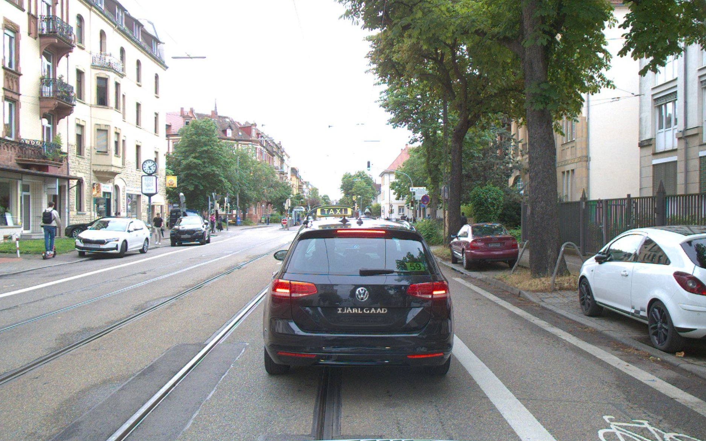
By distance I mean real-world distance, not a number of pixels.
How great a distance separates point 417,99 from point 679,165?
1319cm

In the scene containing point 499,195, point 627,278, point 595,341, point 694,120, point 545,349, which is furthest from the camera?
point 499,195

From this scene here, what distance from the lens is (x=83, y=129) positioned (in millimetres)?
40493

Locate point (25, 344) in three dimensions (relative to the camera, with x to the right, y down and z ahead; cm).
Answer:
(-396, 143, 735)

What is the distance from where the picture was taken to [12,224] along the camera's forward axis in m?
32.0

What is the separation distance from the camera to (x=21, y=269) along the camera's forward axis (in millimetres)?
18679

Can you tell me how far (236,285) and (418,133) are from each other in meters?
26.0

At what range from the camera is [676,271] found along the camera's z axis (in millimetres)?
7330

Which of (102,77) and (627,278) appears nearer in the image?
(627,278)

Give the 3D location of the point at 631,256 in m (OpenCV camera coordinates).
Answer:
(4.24, 0.52, 9.13)

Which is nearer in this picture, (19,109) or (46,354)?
(46,354)

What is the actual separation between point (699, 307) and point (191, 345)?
5.98 meters

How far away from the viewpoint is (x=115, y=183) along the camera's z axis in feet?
151

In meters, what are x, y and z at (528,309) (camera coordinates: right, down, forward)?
(3.13, 1.52, 10.75)

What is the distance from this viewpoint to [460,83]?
2366 cm

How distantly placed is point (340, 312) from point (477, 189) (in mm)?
32934

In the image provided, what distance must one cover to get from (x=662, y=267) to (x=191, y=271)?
513 inches

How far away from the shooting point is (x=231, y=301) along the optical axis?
36.1 ft

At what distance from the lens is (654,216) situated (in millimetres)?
17178

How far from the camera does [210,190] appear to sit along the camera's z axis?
252 feet

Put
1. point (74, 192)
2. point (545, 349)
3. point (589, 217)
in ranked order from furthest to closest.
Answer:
1. point (74, 192)
2. point (589, 217)
3. point (545, 349)

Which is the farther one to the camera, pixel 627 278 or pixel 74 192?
pixel 74 192

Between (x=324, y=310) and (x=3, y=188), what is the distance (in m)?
36.0
